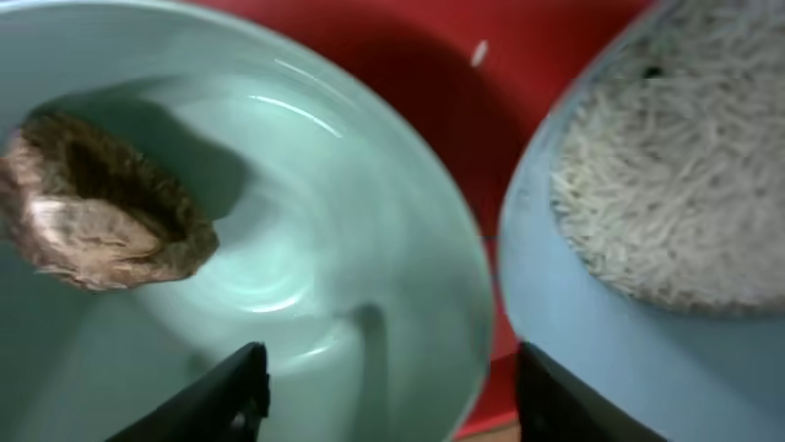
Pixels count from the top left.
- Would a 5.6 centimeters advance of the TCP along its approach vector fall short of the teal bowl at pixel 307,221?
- No.
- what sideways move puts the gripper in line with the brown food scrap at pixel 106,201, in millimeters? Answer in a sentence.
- Measured sideways from the fingers, the position of the brown food scrap at pixel 106,201 is 59 millimeters left.
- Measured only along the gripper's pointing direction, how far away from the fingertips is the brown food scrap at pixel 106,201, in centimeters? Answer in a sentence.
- Along the gripper's pointing direction, the brown food scrap at pixel 106,201 lies ahead of the fingertips by 0.5 centimeters.
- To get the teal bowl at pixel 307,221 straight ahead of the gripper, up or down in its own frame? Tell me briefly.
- You'd move up.
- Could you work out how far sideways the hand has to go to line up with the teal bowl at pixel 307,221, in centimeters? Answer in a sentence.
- Measured sideways from the fingers, the position of the teal bowl at pixel 307,221 is 2.5 centimeters left.
